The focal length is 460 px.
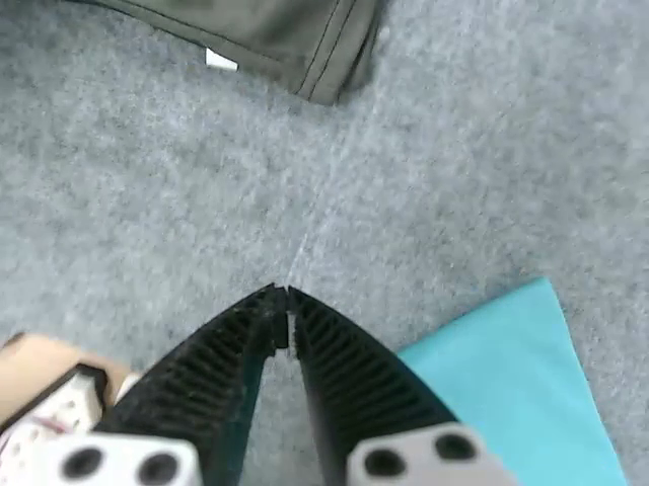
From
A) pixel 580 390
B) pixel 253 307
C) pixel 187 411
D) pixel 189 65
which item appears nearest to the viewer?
pixel 187 411

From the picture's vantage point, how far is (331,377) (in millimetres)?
98

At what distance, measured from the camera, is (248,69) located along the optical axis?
0.222 m

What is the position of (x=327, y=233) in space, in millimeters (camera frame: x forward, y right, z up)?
(244, 5, 2)

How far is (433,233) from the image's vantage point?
0.255 meters

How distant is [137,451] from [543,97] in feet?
0.847

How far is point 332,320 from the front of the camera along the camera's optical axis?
11.6cm

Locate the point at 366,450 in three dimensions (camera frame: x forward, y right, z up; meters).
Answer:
(0.075, 0.008, -0.035)

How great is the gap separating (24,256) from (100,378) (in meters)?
0.070

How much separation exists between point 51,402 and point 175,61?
0.569 feet

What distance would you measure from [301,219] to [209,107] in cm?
7.1

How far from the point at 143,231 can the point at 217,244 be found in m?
0.036

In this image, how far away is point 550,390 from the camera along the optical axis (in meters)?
0.272

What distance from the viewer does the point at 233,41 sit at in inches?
8.58

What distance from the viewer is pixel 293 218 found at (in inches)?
9.42

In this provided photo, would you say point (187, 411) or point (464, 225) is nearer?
point (187, 411)

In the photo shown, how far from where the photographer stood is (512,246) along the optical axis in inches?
10.34

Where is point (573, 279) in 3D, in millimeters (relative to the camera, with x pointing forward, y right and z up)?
(271, 149, -26)

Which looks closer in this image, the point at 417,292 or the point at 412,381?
the point at 412,381

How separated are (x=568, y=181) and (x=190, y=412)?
25.0 centimetres

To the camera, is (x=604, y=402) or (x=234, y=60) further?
(x=604, y=402)

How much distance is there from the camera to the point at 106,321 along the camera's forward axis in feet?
0.761

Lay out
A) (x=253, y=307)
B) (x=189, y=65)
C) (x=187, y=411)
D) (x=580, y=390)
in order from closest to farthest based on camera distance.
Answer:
(x=187, y=411), (x=253, y=307), (x=189, y=65), (x=580, y=390)
